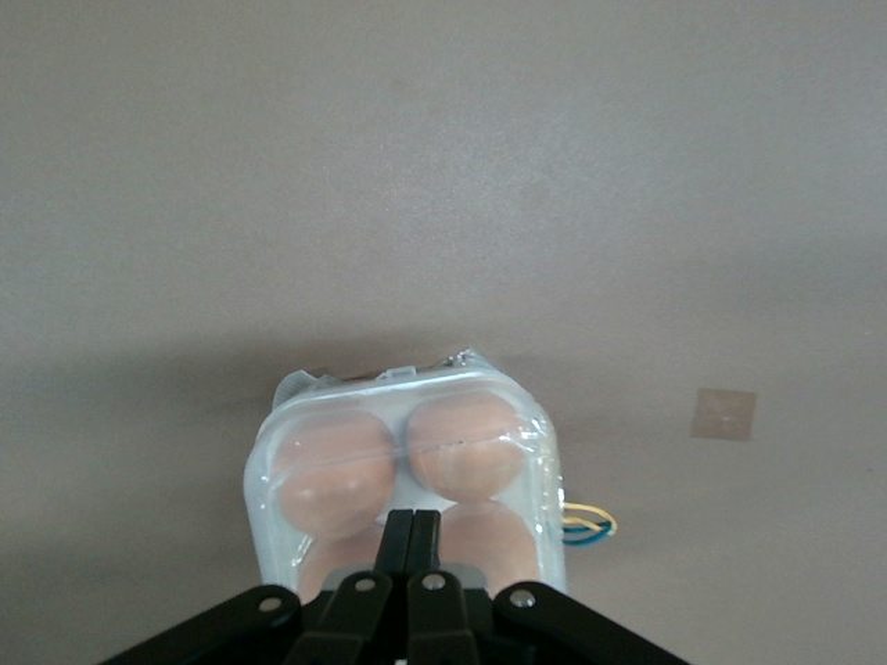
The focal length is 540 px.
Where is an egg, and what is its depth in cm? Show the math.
Location: (466, 457)
Opposite edges: (459, 395), (471, 500)
Apparent size = √((471 − 459)² + (500 − 395)²) = 106 px
Actual size ≈ 3.5 cm
Distance from the camera = focal length × actual size / apparent size = 540 × 3.5 / 106 = 17.8 cm
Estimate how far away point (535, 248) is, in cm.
22.8
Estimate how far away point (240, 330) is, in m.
0.217
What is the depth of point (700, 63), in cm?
22.8
